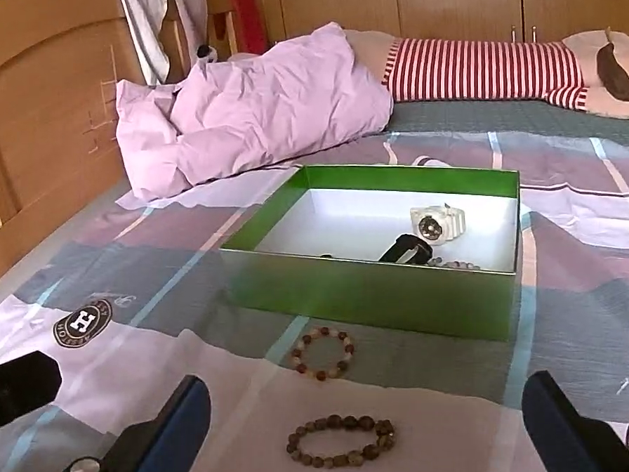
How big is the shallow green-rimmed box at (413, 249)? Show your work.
Actual span ≈ 30.2 cm
Endpoints: (226, 240), (517, 255)
Span in the image = √((517 - 226)² + (255 - 240)²) = 291 px
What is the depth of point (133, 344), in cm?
39.5
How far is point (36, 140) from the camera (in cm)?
55.0
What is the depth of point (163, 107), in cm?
75.3
